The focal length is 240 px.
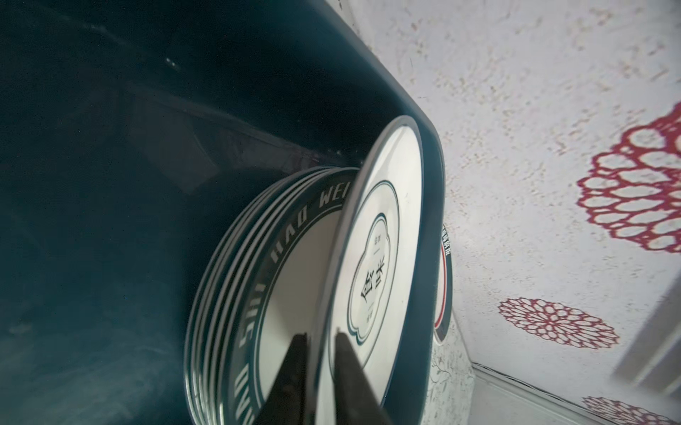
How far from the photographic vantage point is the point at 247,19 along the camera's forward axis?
0.093m

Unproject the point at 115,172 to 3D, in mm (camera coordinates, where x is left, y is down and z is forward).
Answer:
(88, -15, 102)

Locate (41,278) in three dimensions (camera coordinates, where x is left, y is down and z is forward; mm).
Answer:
(105, 24, 89)

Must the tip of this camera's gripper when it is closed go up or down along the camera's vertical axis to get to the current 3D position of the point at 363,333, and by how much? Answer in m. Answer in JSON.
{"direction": "down", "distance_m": 0.023}

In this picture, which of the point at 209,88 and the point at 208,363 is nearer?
the point at 208,363

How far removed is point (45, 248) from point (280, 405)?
103 mm

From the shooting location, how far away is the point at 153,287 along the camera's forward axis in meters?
0.114

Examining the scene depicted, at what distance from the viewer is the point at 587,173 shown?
9.92 inches

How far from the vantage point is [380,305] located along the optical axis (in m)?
0.171

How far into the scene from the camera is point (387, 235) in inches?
6.08

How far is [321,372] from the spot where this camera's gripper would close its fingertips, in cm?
2.4

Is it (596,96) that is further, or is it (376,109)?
(596,96)

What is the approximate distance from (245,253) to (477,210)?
376 mm

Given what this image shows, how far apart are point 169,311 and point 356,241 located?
0.099 meters

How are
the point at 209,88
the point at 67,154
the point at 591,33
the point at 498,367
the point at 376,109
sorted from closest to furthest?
the point at 67,154 < the point at 209,88 < the point at 376,109 < the point at 591,33 < the point at 498,367

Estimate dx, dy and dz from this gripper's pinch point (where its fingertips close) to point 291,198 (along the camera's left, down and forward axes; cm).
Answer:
(1.4, -5.6, 2.1)

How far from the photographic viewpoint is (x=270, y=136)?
15.4 cm

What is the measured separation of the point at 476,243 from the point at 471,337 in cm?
47.1

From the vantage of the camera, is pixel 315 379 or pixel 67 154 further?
pixel 67 154

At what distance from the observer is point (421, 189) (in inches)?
7.74

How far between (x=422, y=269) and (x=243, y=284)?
17.3 centimetres

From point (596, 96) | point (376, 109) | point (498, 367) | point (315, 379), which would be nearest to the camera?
point (315, 379)

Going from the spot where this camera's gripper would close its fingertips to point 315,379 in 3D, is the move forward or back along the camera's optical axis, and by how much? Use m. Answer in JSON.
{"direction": "back", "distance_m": 0.025}

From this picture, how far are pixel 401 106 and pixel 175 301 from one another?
0.166m

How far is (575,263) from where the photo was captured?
344 mm

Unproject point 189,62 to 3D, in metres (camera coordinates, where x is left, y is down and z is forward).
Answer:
(0.062, -0.066, 0.113)

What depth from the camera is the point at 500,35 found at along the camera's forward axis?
20.6 cm
